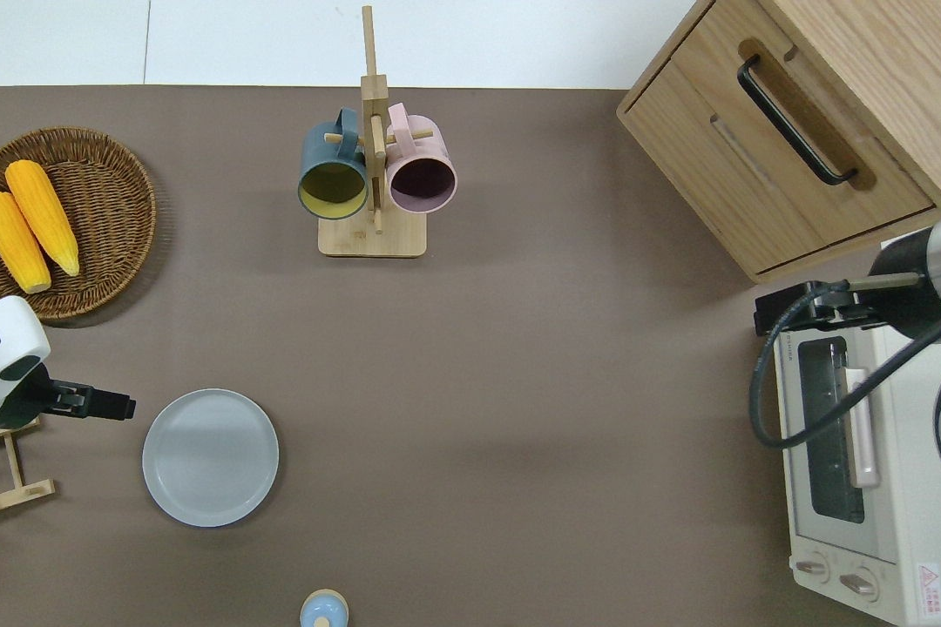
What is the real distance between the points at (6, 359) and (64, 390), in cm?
10.4
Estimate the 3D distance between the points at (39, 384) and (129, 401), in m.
0.118
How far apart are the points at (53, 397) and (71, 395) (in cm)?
1.5
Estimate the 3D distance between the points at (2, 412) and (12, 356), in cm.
7.2
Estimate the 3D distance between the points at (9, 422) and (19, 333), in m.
0.104
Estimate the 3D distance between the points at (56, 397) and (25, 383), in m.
0.040
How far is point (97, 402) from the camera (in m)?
0.605
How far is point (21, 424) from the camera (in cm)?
56.9
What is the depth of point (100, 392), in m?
0.601
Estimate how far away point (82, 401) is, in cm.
58.4
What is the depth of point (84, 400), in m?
0.585
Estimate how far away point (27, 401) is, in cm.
55.6
